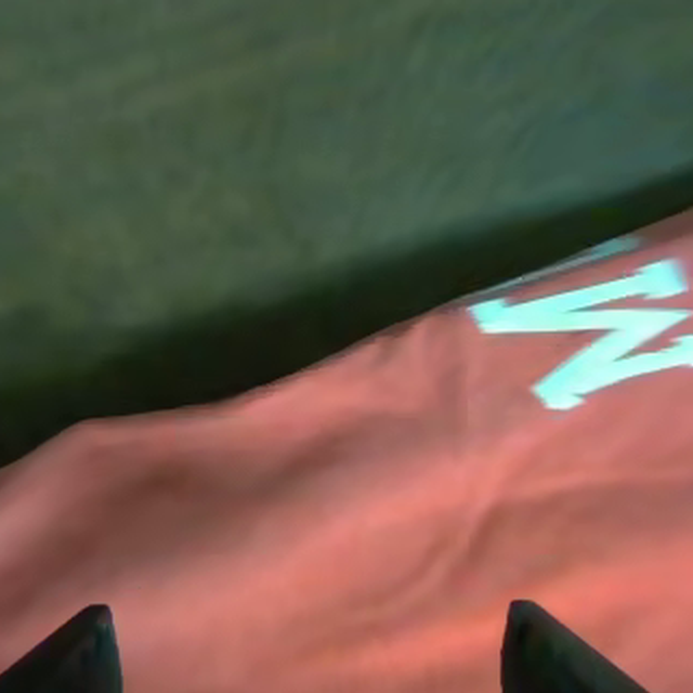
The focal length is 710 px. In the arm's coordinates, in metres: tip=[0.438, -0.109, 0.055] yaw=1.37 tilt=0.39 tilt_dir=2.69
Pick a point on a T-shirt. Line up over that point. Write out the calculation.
T-shirt: at (672, 442)
Spot straight below the gripper: (289, 549)
Error right in the image ~ 0.083 m
Error up in the image ~ 0.019 m
Image right, in the arm's axes = (cos(yaw), sin(yaw)) = (cos(1.37), sin(1.37)) = (0.199, 0.980)
Image up, in the arm's axes = (-sin(yaw), cos(yaw)) = (-0.980, 0.199)
Move = error right * image right + error up * image up = 0.083 * (0.199, 0.980) + 0.019 * (-0.980, 0.199) = (-0.002, 0.085) m
Target = tip + move = (0.438, -0.109) + (-0.002, 0.085) = (0.436, -0.024) m
Distance to move = sqrt((-0.002)**2 + 0.085**2) = 0.085 m
Already lined up (within 0.02 m)? 0.085 >= 0.02, so no
